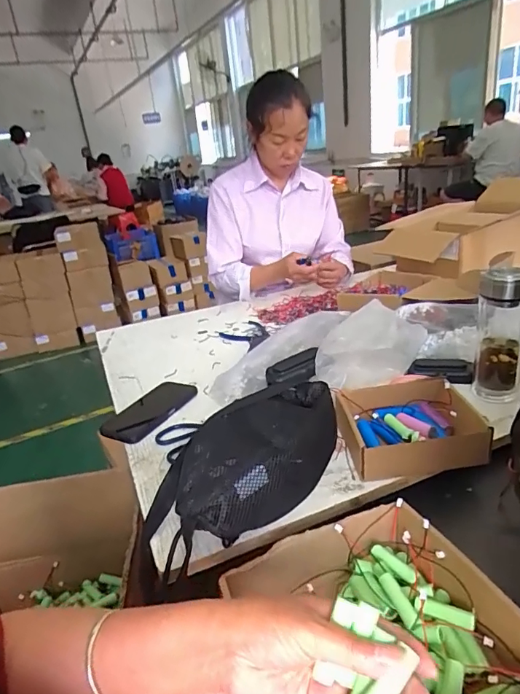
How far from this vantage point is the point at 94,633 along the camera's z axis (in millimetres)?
320

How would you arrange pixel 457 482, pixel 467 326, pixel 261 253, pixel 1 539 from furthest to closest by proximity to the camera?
pixel 261 253 → pixel 467 326 → pixel 1 539 → pixel 457 482

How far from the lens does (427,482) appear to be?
1.892ft

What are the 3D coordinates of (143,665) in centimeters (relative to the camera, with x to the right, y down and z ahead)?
(-7.7, 20.9, 29.9)

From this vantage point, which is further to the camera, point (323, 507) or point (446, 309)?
point (446, 309)

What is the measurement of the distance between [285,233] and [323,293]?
27.1cm

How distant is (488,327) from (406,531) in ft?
1.319

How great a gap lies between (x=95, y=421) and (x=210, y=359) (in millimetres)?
1767

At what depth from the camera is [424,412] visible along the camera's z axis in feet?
2.114

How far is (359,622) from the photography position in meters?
0.291

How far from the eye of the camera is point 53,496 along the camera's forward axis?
0.737 metres

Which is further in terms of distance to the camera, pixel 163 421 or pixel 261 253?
pixel 261 253

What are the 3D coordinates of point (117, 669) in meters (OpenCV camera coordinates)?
(-0.094, 0.213, 0.302)

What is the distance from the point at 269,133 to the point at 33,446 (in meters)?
1.941

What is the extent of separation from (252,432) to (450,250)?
896 mm

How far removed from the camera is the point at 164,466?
62.6 cm

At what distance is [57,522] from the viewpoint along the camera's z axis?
2.444ft

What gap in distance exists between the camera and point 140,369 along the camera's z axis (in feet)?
3.118

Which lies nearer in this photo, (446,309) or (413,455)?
(413,455)

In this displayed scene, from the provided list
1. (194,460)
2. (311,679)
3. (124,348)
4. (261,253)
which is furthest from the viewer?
(261,253)

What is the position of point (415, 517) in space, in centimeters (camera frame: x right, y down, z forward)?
(15.6, 17.1, 45.7)

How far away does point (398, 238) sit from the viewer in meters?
1.423

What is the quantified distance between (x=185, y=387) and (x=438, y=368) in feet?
1.445
